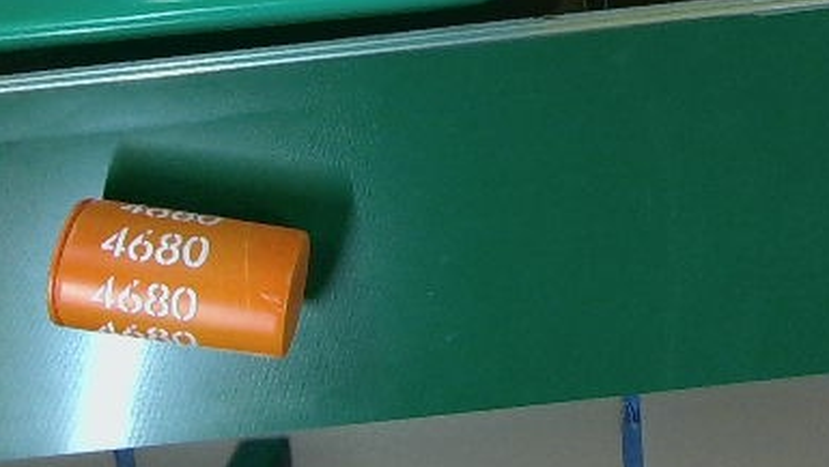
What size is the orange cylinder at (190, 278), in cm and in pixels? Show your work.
Physical size ≈ 8.6 cm
Edges: (54, 257), (303, 296)
Size in pixels = sqrt((303 - 54)^2 + (296 - 257)^2) = 252 px
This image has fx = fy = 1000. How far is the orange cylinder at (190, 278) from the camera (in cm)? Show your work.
Depth = focal length * physical size / size in pixels = 1000 * 8.6 / 252 = 34.1 cm
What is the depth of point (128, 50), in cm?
41.1
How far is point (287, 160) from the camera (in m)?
0.367
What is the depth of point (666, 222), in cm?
37.5
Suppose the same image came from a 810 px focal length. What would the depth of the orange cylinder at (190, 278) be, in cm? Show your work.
Depth = focal length * physical size / size in pixels = 810 * 8.6 / 252 = 27.6 cm
